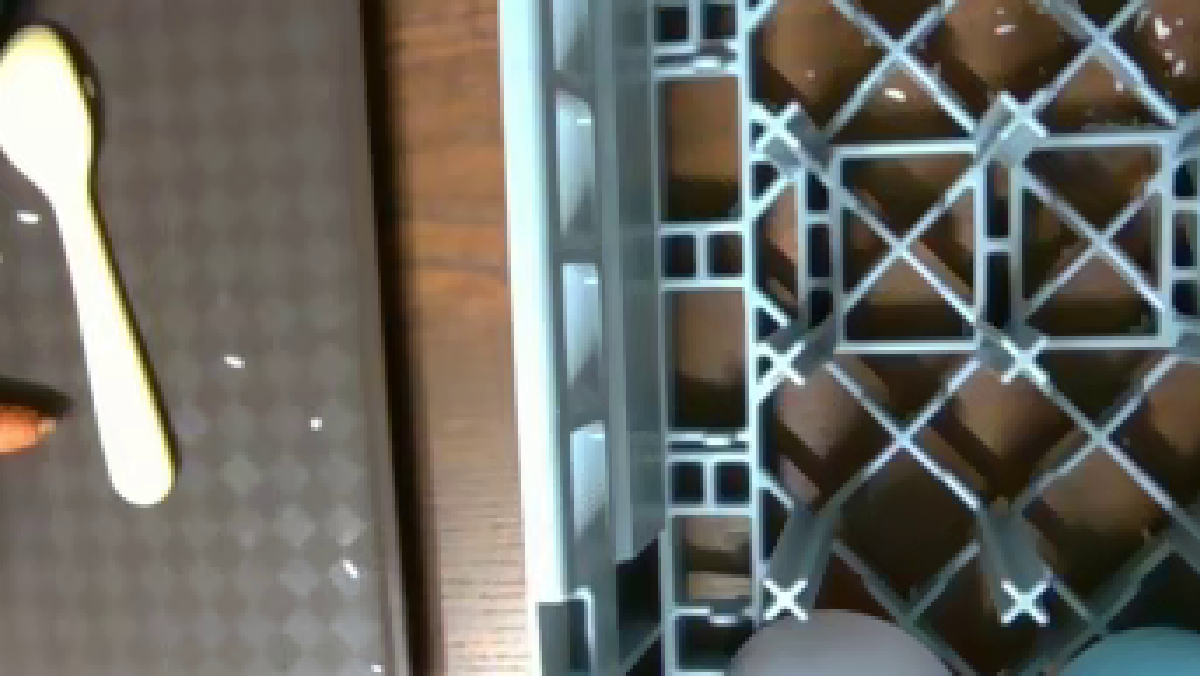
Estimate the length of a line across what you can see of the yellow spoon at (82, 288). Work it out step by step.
Physical span ≈ 15.8 cm
Edge pixels: (21, 31), (134, 501)
Span in pixels = √((134 - 21)² + (501 - 31)²) = 483 px
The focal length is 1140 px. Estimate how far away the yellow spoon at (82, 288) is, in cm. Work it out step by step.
Distance from the camera = focal length · physical span / span in pixels = 1140 · 15.8 / 483 = 37.3 cm
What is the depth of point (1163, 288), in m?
0.310
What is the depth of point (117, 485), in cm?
38.6
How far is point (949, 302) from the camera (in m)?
0.326
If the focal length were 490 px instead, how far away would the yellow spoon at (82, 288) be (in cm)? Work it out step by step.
Distance from the camera = focal length · physical span / span in pixels = 490 · 15.8 / 483 = 16.0 cm
